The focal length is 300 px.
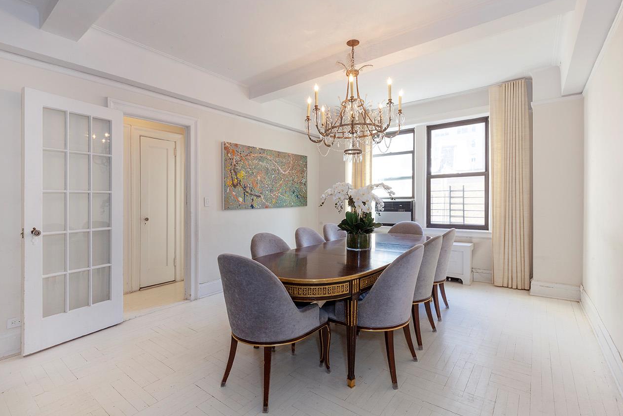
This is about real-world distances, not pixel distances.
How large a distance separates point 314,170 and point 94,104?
3.53 meters

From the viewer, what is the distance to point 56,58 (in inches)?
98.0

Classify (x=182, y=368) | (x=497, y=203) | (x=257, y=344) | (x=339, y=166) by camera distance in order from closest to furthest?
(x=257, y=344) < (x=182, y=368) < (x=497, y=203) < (x=339, y=166)

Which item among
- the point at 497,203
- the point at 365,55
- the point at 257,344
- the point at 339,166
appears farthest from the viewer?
the point at 339,166

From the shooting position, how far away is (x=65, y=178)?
261 cm

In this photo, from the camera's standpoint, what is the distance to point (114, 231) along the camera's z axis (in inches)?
115

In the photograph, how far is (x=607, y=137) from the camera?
234 cm

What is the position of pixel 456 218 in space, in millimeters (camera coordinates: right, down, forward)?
(2260, 157, 4731)

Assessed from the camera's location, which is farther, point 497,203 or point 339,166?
point 339,166

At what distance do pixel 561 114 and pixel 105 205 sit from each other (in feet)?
16.5

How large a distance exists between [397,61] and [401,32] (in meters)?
0.25

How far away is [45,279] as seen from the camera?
2.52 m

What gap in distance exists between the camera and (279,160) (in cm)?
479

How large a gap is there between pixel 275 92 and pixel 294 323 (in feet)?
9.71

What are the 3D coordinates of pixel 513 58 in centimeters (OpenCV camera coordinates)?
(221, -164, 328)

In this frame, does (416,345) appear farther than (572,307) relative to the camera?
No

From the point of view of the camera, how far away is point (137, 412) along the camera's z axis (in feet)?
5.67

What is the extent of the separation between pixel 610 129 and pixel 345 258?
2.20 meters

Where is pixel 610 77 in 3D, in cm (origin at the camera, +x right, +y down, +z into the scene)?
(220, -96, 220)

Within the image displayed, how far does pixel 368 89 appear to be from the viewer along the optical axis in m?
4.19

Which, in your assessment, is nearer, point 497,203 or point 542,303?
point 542,303

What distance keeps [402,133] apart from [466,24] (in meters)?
2.84

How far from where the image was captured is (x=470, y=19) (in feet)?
7.65
